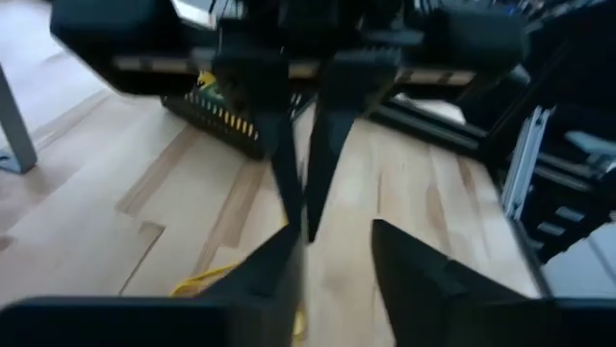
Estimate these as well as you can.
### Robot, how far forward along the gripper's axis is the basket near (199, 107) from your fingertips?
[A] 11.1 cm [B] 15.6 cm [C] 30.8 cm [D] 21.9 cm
D

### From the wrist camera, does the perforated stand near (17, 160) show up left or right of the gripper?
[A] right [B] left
B

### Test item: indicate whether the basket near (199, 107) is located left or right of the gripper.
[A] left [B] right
A

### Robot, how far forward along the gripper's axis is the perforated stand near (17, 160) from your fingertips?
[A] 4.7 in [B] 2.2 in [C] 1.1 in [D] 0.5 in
A

